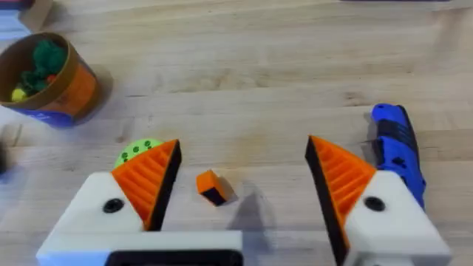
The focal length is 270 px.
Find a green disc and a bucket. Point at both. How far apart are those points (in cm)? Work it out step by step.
Green disc: pixel (142, 145), depth ~ 41.6 cm
Bucket: pixel (63, 103), depth ~ 42.3 cm
Offset across the image ~ 14.2 cm
Depth offset = 42.3 - 41.6 = 0.7 cm
Distance = sqrt(offset across the image**2 + depth offset**2) = sqrt(14.2**2 + 0.7**2) = 14.2 cm
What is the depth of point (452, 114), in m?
0.386
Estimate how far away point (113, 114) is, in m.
0.474
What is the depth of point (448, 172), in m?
0.355
